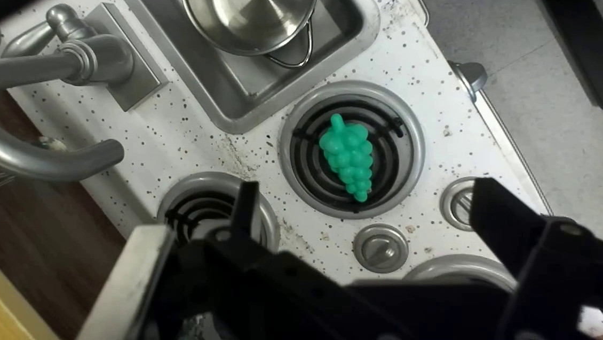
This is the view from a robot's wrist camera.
Input: Going to the tap located at (110, 61) after the green toy located at (349, 155), would the gripper head left or right?
Output: Left.
Input: Suppose someone pokes the tap located at (110, 61) so it slides right in the picture; does it go away from the centre or toward the centre of the frame?
Output: Toward the centre.
Input: Panning which way, left or right, would be a mistake if you want the stove located at (442, 105) centred in the shot?
Output: Left.
